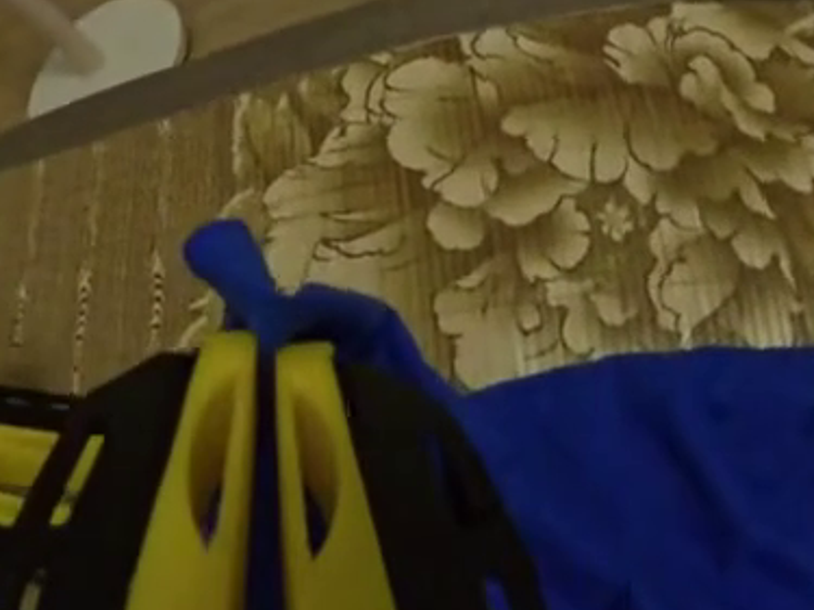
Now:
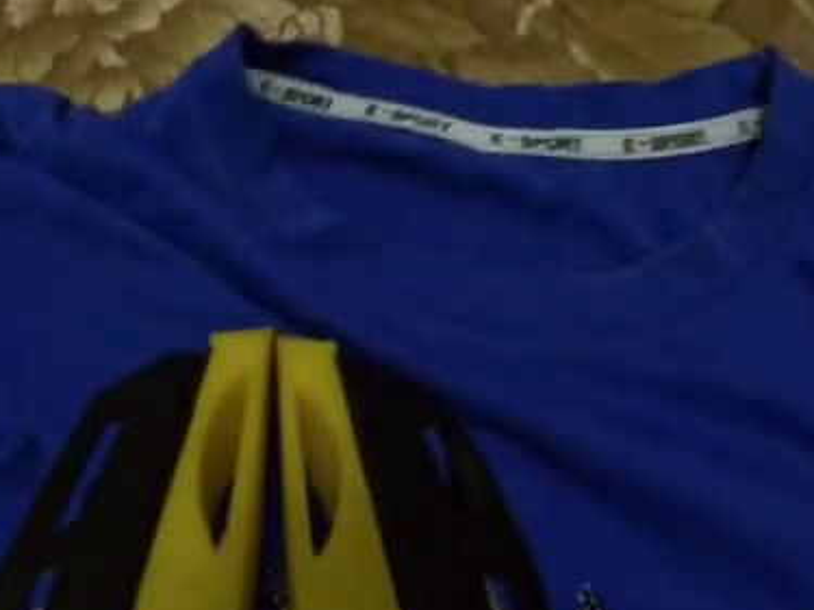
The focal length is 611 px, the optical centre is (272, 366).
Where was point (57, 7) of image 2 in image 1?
[683, 88]
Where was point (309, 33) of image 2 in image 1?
out of view
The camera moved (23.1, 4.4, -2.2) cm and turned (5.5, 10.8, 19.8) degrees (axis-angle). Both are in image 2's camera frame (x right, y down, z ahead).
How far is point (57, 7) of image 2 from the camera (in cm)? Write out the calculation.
Same point in image 1: (683, 88)
Lens distortion: too large to triangulate
Estimated depth ≈ 31.7 cm
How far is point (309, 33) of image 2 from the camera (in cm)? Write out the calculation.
Same point in image 1: out of view, so can't triangulate
Estimated depth ≈ 26.0 cm
